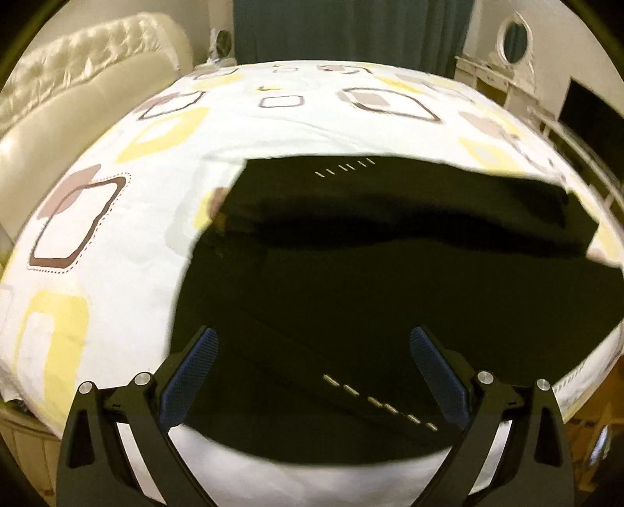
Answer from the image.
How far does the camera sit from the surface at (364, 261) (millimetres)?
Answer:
191 mm
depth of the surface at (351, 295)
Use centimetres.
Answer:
17.4 cm
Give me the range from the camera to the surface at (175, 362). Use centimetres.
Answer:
7.5 cm
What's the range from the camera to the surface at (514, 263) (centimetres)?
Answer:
19.8 cm
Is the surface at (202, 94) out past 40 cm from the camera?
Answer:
yes
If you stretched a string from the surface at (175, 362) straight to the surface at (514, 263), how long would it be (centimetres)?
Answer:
30.6 cm
